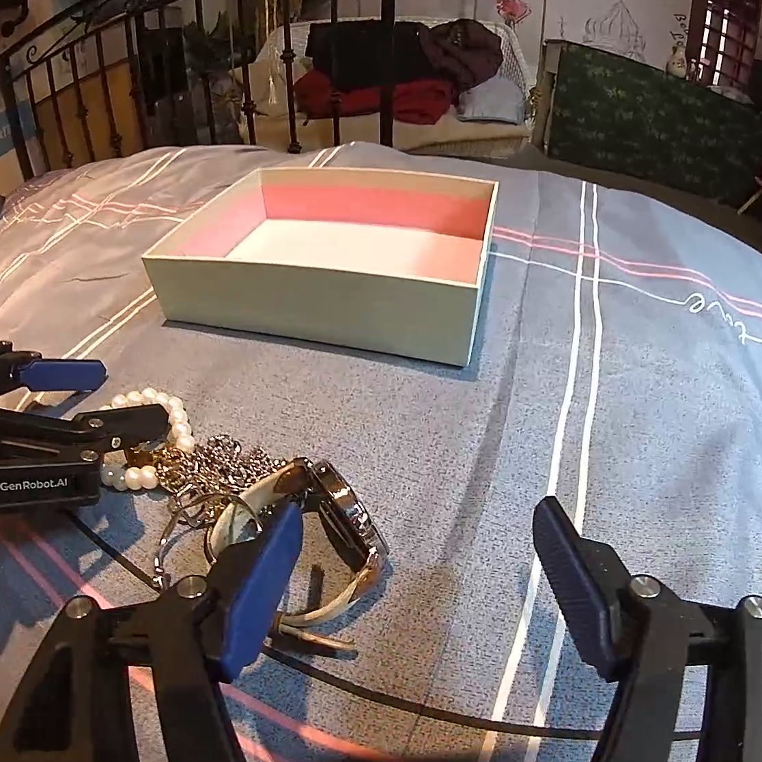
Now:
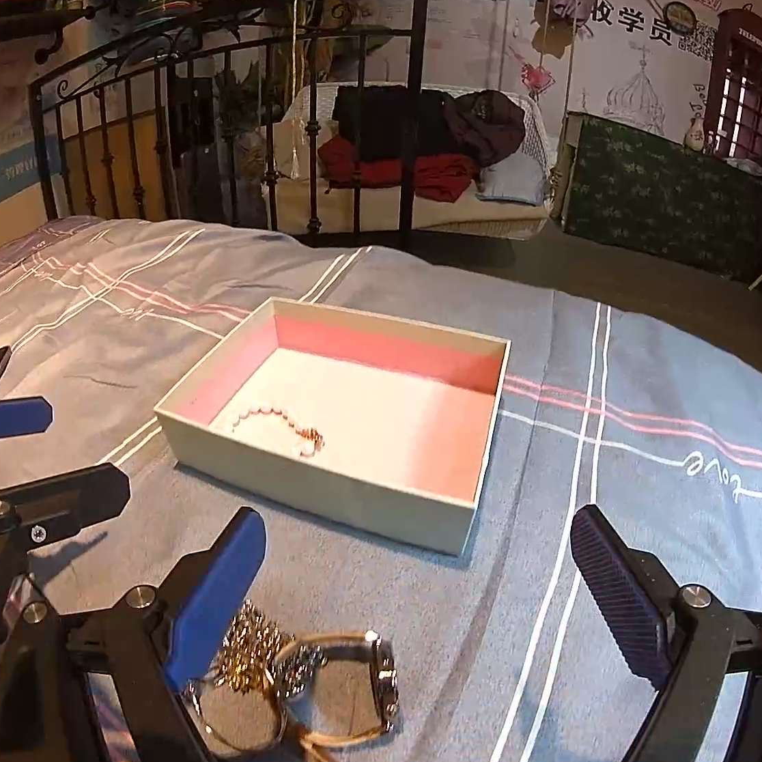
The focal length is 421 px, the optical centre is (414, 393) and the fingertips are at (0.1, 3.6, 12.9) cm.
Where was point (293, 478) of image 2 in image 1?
[284, 290]
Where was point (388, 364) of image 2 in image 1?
[377, 220]
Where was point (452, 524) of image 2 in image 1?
[455, 322]
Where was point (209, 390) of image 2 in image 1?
[199, 243]
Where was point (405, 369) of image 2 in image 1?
[395, 222]
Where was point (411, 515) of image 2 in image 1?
[411, 318]
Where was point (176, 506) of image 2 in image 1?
[167, 354]
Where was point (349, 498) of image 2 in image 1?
[344, 306]
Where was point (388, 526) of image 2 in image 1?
[388, 338]
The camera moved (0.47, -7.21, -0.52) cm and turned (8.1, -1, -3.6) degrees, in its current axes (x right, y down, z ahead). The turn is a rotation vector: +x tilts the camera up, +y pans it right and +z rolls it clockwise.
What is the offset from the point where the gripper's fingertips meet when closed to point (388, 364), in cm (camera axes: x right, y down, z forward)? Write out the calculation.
Match in image 1: (377, 220)
Lens distortion: too large to triangulate
Depth by eye ≈ 34.2 cm
Right of the camera = (x − centre x) × depth ÷ focal length = (388 − 414) × 34.2 ÷ 421 = -2.1 cm
Down from the camera = (y − centre y) × depth ÷ focal length = (364 − 393) × 34.2 ÷ 421 = -2.4 cm
From the fingertips = (right, down, depth) − fingertips = (-2.1, -2.4, 34.2) − (0.1, 3.6, 12.9) = (-2.2, -6.0, 21.3) cm
Between the fingers? no
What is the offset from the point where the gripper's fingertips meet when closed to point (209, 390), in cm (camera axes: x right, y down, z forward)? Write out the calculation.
Match in image 1: (199, 243)
Lens distortion: too large to triangulate
Depth by eye ≈ 27.9 cm
Right of the camera ≈ -14.8 cm
Down from the camera ≈ -0.2 cm
From the fingertips = (right, down, depth) − fingertips = (-14.8, -0.2, 27.9) − (0.1, 3.6, 12.9) = (-14.9, -3.8, 15.0) cm
Between the fingers? no
